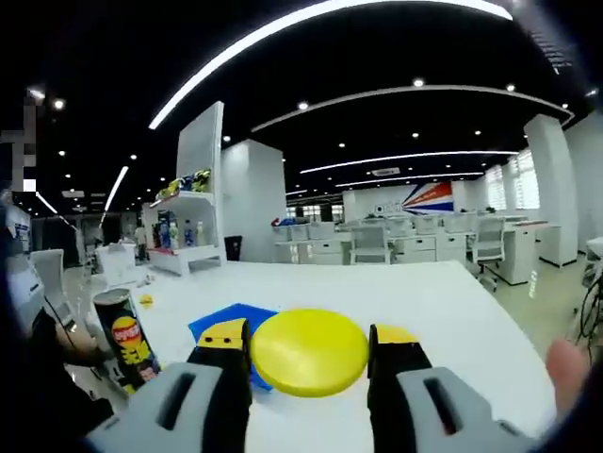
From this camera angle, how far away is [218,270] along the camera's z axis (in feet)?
3.963

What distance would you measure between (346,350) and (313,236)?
2785 mm

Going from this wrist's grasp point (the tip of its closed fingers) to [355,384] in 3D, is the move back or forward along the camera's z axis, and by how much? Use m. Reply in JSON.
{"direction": "forward", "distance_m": 0.125}

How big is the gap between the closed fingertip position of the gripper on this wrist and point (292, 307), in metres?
0.535

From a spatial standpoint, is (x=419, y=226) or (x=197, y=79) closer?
(x=197, y=79)

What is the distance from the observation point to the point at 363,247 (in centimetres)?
245.8

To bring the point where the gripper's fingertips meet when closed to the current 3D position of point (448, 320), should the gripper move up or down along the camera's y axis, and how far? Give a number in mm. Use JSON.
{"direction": "down", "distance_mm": 183}

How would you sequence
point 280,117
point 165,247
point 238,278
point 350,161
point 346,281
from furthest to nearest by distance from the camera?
point 350,161 > point 280,117 > point 165,247 > point 238,278 > point 346,281

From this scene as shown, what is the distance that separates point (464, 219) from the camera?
6.229ft

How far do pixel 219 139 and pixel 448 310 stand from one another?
68.14 inches

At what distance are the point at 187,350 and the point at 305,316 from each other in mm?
445

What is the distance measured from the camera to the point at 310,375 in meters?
0.066

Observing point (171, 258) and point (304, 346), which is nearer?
point (304, 346)

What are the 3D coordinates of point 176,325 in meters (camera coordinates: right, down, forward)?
(-0.411, 0.297, 0.447)

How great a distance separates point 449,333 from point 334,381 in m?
0.441

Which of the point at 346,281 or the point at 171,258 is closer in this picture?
the point at 346,281

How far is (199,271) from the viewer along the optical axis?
3.919 ft

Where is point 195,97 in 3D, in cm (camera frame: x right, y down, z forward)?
(-168.4, -187.6, 205.7)

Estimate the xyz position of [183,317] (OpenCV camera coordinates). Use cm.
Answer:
(-42.2, 29.6, 50.3)

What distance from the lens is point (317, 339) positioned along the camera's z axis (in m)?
0.087

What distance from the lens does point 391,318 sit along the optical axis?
18.43 inches

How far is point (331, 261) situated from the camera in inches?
103.26

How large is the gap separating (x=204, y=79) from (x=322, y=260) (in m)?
2.675

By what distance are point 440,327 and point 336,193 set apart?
213.67 inches

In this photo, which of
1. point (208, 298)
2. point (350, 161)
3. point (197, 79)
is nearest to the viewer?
point (208, 298)

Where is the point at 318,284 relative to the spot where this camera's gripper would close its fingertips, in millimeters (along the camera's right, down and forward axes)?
(20, 193, 713)

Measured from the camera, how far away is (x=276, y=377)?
0.210 ft
